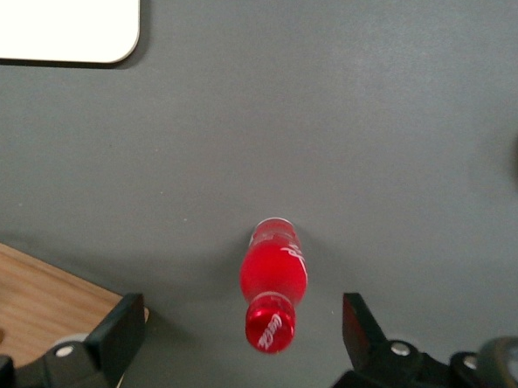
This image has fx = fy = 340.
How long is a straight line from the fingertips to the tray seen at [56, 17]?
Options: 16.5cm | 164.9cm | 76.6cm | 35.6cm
35.6cm
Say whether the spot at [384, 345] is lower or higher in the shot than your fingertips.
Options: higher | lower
lower
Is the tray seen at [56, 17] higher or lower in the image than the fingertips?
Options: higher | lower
higher
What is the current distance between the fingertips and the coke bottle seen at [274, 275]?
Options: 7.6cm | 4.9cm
7.6cm
